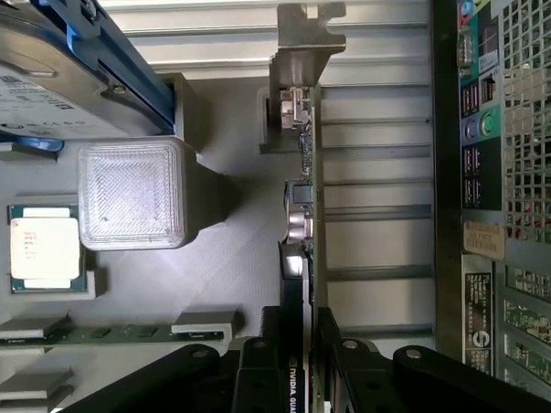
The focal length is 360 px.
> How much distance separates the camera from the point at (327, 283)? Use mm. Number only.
237
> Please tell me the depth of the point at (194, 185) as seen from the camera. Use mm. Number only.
104
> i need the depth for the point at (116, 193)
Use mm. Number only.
92
